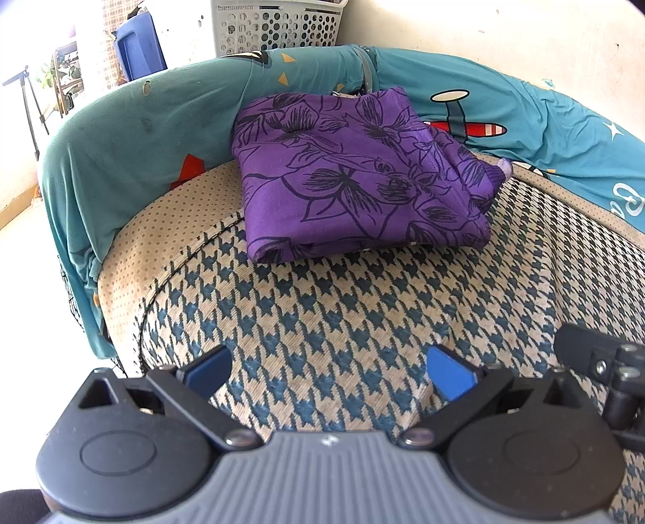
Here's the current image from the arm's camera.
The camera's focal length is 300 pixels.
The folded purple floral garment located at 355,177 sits 0.256 metres from the camera.
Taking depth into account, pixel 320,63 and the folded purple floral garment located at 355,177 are 0.298 metres apart.
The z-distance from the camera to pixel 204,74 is 0.260 metres.
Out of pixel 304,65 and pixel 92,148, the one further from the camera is pixel 304,65.
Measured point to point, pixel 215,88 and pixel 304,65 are 0.171 metres apart.
